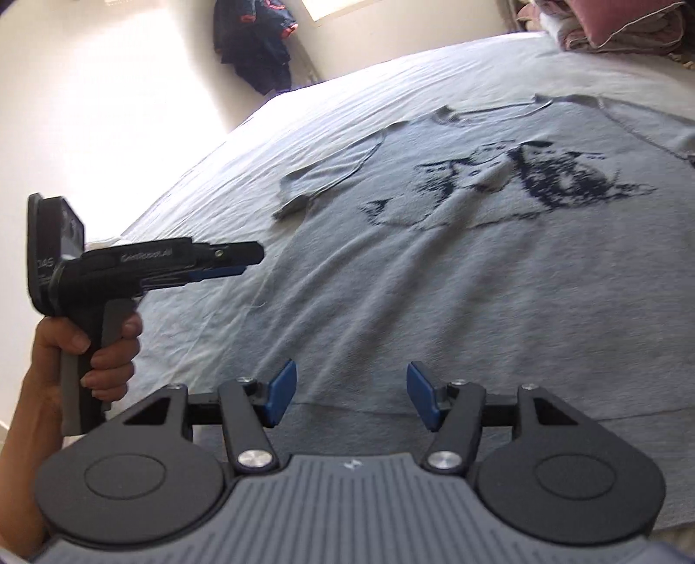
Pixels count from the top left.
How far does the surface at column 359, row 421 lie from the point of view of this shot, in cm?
17
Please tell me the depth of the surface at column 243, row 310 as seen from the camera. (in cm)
30
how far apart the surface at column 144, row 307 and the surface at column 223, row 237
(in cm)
17
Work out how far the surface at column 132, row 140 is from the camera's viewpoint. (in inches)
56
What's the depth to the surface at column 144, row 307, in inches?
17
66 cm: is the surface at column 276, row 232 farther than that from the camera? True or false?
False.
